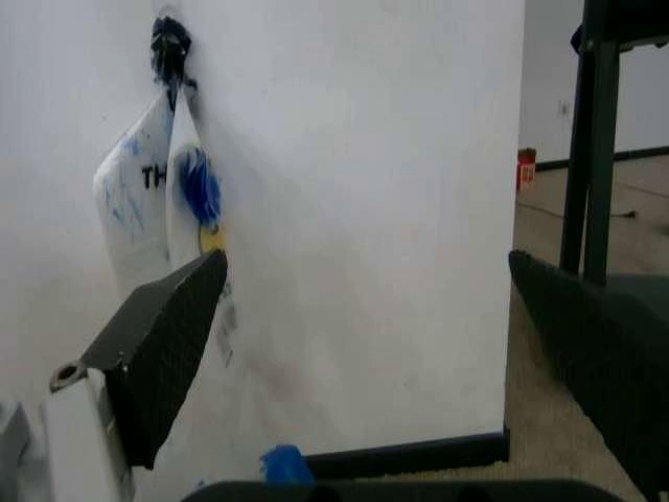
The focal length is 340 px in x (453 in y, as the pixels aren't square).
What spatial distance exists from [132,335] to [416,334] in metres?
0.57

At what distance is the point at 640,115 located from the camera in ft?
7.29

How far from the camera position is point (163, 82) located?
1.596ft

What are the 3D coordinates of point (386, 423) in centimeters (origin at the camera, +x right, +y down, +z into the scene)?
(10.5, 24.1, 64.1)

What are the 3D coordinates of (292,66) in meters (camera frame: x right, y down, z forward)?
(-0.057, -0.208, 0.503)

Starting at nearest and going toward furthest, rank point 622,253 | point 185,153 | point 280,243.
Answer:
point 185,153
point 280,243
point 622,253

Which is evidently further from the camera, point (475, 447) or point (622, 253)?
point (622, 253)

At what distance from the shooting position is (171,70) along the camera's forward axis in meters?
0.48

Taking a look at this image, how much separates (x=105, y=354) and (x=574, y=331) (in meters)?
0.12

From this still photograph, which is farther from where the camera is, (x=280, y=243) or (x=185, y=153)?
(x=280, y=243)

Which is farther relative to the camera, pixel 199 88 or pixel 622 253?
pixel 622 253

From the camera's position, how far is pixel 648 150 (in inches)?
90.53

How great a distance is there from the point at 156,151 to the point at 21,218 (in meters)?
0.26

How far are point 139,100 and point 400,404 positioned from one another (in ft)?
1.91

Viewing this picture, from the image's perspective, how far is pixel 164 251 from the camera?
1.786 feet

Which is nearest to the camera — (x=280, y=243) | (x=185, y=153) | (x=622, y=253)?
(x=185, y=153)

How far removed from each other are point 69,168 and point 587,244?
1068 mm

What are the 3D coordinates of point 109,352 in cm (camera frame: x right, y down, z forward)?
(-4.8, 1.6, 7.3)

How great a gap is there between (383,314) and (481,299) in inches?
6.77

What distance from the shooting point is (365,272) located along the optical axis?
0.57 metres

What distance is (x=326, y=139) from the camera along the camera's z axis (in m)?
0.53

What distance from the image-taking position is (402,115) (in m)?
0.52

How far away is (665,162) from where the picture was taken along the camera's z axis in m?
2.22
